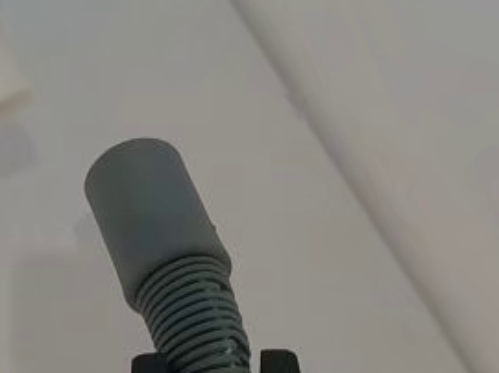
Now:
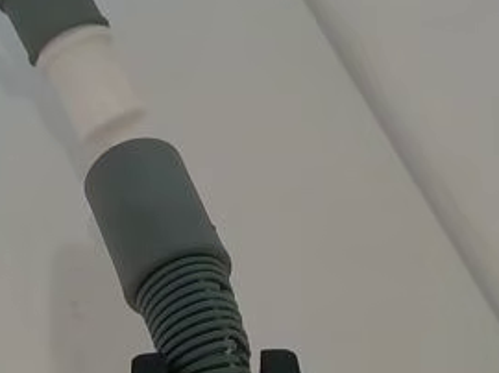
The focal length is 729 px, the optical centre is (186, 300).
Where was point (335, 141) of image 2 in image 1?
[245, 131]
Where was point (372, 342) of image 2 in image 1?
[286, 324]
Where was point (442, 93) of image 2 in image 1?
[349, 82]
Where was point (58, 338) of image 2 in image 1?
out of view
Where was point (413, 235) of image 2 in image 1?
[324, 220]
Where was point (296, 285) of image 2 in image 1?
hidden
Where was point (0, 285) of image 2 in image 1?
out of view
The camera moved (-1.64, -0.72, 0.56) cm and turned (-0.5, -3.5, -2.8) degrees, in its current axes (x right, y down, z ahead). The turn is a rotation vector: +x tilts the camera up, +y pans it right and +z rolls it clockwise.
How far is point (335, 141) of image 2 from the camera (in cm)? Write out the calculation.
Same point in image 1: (245, 131)
Lens distortion: small
With the camera's turn undone = (245, 131) rotated by (0.5, 3.5, 2.8) degrees = (299, 127)
Disparity in x = 299 − 335 = -36 px
Pixels from centre = 299 − 186 = 113 px
Depth = (focal length × move right − pixels from centre × move ahead) ÷ disparity = (729 × (-1.64) − 113 × 0.56) ÷ (-36) = (-1195.56 − 63.28) ÷ (-36) = -1258.84 ÷ (-36) = 35.0 cm
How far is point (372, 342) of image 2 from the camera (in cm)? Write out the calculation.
Same point in image 1: (286, 324)
Lens distortion: small
With the camera's turn undone = (286, 324) rotated by (0.5, 3.5, 2.8) degrees = (331, 324)
Disparity in x = 331 − 372 = -41 px
Pixels from centre = 331 − 186 = 145 px
Depth = (focal length × move right − pixels from centre × move ahead) ÷ disparity = (729 × (-1.64) − 145 × 0.56) ÷ (-41) = (-1195.56 − 81.2) ÷ (-41) = -1276.76 ÷ (-41) = 31.1 cm
